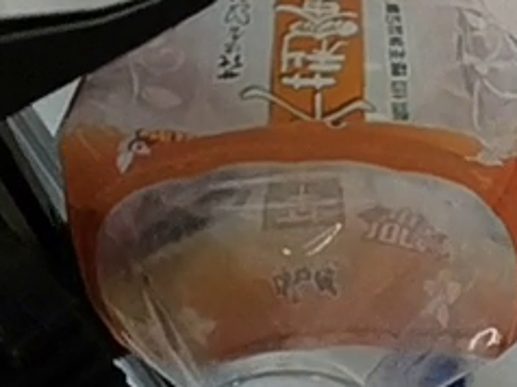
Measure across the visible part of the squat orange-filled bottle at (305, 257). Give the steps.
True size ≈ 9.6 cm
Edges: (71, 112), (479, 364)
Size in the image = √((479 - 71)² + (364 - 112)²) = 480 px
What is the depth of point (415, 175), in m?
0.13
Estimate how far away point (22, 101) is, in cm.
16.3
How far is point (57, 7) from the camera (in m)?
0.45
